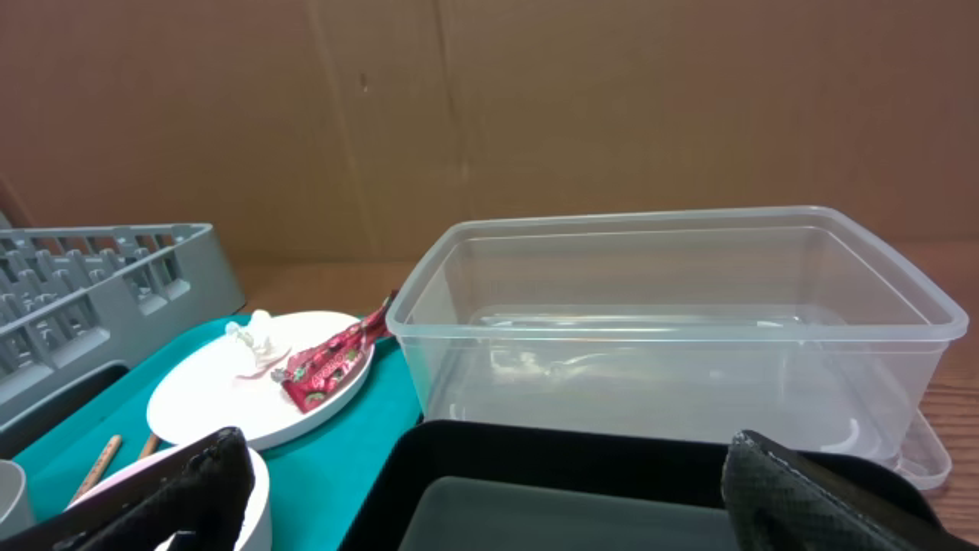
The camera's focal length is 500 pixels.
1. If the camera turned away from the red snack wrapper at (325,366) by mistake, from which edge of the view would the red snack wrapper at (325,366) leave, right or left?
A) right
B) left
B) left
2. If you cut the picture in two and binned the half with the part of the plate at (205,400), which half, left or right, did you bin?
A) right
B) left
B) left
